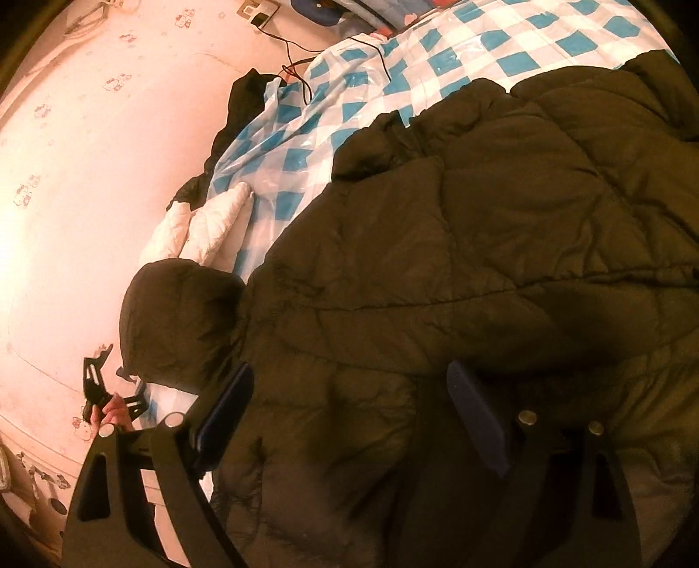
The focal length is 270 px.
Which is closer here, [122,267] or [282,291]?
[282,291]

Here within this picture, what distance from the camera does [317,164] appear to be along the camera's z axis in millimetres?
462

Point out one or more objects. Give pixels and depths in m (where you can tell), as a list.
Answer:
- dark olive quilted puffer jacket (481,262)
- white quilted garment (205,227): 0.425 m
- blue-and-white checked plastic sheet (393,83): 0.407 m

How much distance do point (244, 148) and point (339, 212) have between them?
408mm

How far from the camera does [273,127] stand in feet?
1.610

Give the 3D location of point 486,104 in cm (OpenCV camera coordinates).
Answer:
(13.5, -18.8, 19.3)

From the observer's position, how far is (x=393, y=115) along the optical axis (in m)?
0.252

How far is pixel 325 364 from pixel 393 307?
2.67 inches

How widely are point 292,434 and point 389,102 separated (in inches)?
20.25

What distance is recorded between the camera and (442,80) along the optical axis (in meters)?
0.316

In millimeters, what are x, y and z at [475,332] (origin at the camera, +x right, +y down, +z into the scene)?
(61, 19, 120)

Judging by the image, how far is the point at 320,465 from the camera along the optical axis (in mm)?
144

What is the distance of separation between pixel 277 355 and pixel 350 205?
0.516 feet

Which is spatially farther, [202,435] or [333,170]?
[333,170]

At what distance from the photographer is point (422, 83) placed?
350 millimetres

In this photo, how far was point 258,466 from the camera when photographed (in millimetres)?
192

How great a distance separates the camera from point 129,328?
295 mm
